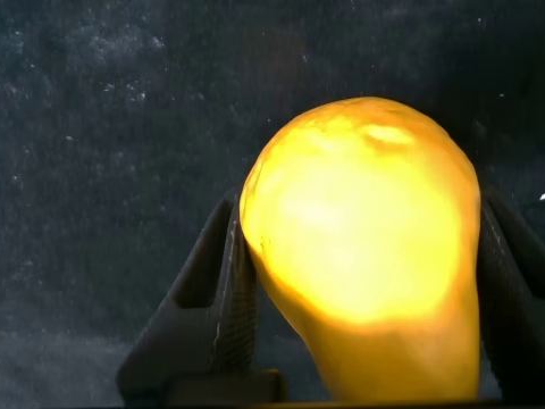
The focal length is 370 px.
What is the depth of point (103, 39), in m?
0.110
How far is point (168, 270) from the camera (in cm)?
15.3
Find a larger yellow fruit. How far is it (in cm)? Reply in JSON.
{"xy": [359, 203], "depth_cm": 8.1}
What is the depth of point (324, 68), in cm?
11.3
